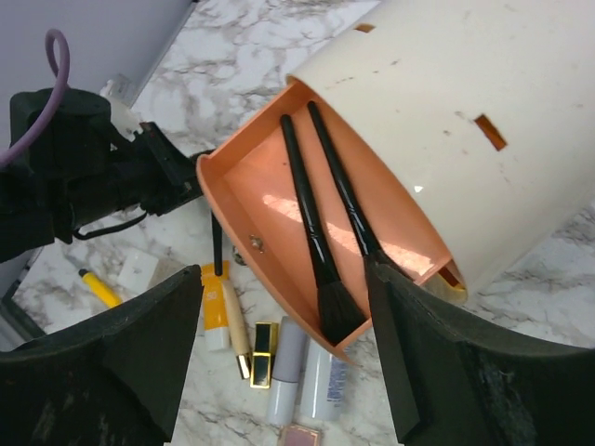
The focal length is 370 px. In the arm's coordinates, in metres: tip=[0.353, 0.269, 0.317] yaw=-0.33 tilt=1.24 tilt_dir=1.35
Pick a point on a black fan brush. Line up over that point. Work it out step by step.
Black fan brush: at (341, 316)
Spot straight below the gripper: (344, 308)
Error right in the picture ≈ -0.002 m
Error up in the picture ≈ -0.005 m
Picture right, in the arm's axes = (cos(yaw), sin(yaw)) = (cos(-0.33), sin(-0.33)) = (0.946, -0.324)
Picture up, in the arm's axes = (-sin(yaw), cos(yaw)) = (0.324, 0.946)
Move = error right * picture right + error up * picture up = -0.002 * (0.946, -0.324) + (-0.005) * (0.324, 0.946) = (-0.004, -0.004) m
New position = tip + move = (0.353, 0.269) + (-0.004, -0.004) = (0.349, 0.265) m
Length of the move = sqrt((-0.004)^2 + (-0.004)^2) = 0.006 m
Lined up before moving (within 0.02 m)? 0.006 < 0.02, so yes
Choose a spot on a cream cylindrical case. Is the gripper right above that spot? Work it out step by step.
Cream cylindrical case: at (468, 93)
Spot straight below the gripper: (344, 308)
Error right in the picture ≈ 0.090 m
Error up in the picture ≈ 0.107 m
Picture right, in the arm's axes = (cos(yaw), sin(yaw)) = (cos(-0.33), sin(-0.33)) = (0.946, -0.324)
Picture up, in the arm's axes = (-sin(yaw), cos(yaw)) = (0.324, 0.946)
Move = error right * picture right + error up * picture up = 0.090 * (0.946, -0.324) + 0.107 * (0.324, 0.946) = (0.120, 0.072) m
New position = tip + move = (0.353, 0.269) + (0.120, 0.072) = (0.473, 0.341) m
Length of the move = sqrt(0.120^2 + 0.072^2) = 0.140 m
Lined up (within 0.02 m)? 0.140 >= 0.02, so no
